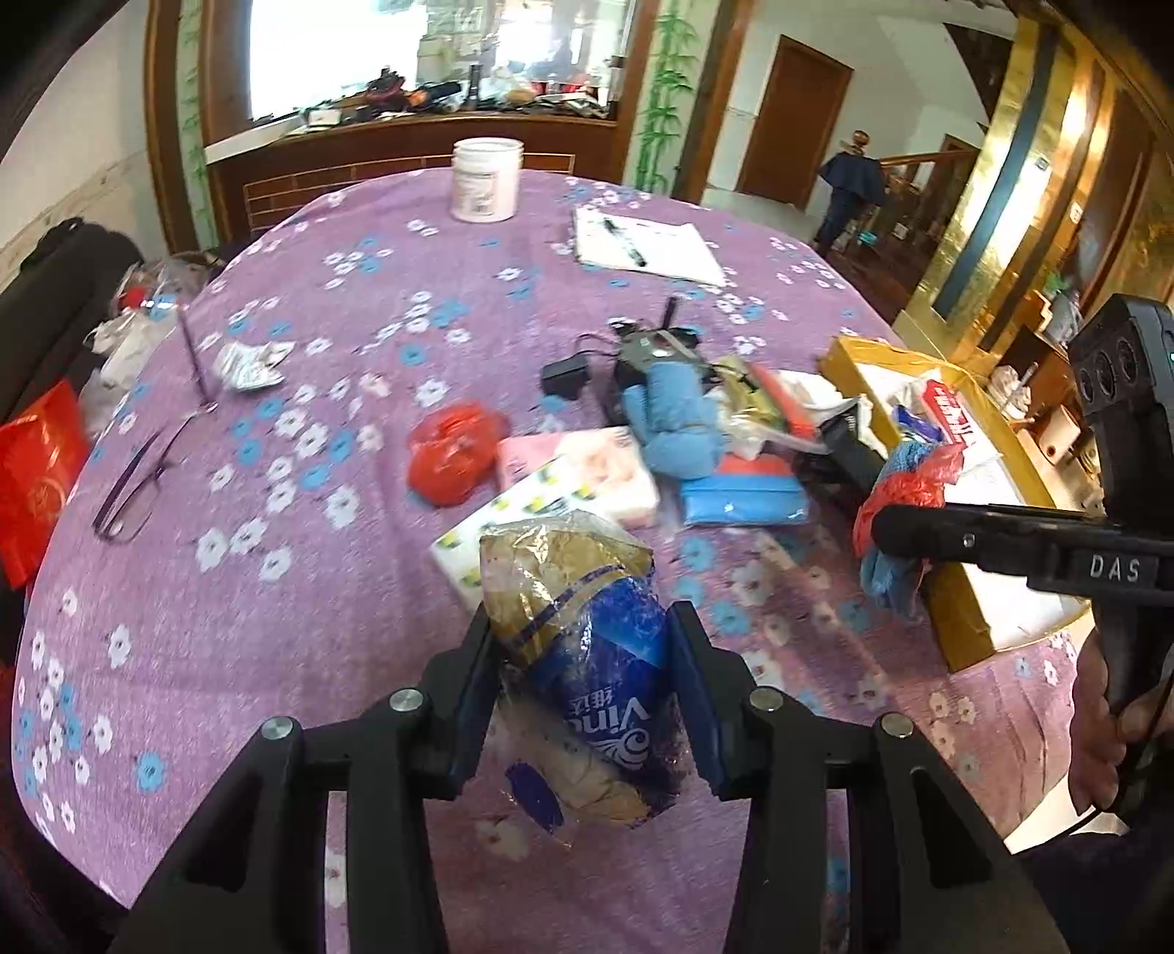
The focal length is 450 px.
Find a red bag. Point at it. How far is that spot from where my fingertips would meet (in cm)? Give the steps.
Where the fingertips would meet: at (585, 613), depth ~ 13.1 cm
Red bag: at (454, 442), depth ~ 21.9 cm
Ahead = object depth - fingertip depth = 21.9 - 13.1 = 8.8 cm
Right of the fingertips ~ -6.6 cm
Down from the fingertips ~ -6.2 cm
Total distance = sqrt(ahead**2 + right**2 + down**2) = sqrt(8.8**2 + (-6.6)**2 + (-6.2)**2) = 12.6 cm
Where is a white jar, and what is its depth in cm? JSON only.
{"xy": [486, 164], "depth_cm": 42.3}
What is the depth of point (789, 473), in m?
0.263
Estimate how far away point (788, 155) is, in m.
3.428
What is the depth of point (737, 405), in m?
0.262
